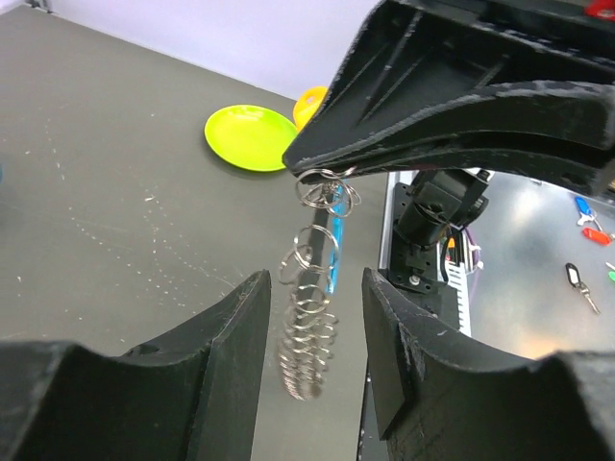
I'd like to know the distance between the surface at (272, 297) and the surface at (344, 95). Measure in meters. 0.312 m
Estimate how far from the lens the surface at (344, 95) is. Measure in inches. 6.4 in
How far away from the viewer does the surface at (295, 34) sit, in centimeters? 65.9 cm
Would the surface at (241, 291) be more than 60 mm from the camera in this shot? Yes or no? yes
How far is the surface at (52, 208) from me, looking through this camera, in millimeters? 432 mm
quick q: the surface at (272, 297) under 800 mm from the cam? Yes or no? yes
